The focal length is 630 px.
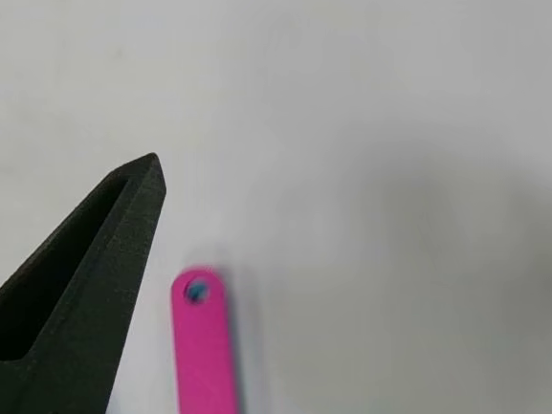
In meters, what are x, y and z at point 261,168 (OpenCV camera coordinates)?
(-0.005, -0.016, 0.269)

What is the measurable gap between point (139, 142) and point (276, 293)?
0.090 m

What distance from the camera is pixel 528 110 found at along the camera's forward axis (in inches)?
10.58

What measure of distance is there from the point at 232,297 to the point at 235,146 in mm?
66

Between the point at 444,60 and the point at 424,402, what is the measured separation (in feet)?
0.498

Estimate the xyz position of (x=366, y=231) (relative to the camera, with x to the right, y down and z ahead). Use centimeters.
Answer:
(3.8, 1.0, 25.5)

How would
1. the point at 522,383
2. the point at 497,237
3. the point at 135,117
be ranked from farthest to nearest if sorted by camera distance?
1. the point at 135,117
2. the point at 497,237
3. the point at 522,383

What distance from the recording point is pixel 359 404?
231mm

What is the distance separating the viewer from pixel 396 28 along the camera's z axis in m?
0.289

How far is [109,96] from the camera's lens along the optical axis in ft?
0.943

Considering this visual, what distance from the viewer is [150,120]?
28.2cm

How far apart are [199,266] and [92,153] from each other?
7.0 centimetres

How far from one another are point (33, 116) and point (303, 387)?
16.6 cm

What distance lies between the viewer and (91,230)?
0.108 metres

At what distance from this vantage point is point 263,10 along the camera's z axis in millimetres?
298

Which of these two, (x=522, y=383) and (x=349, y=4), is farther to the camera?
(x=349, y=4)

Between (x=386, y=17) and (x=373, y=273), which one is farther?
(x=386, y=17)

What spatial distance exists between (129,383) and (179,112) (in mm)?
116

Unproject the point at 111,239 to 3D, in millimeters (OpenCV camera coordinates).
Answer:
(-26, 5, 103)

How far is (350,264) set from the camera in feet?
0.823

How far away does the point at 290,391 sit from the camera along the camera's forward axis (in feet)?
0.773

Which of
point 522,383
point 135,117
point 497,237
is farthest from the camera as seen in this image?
point 135,117
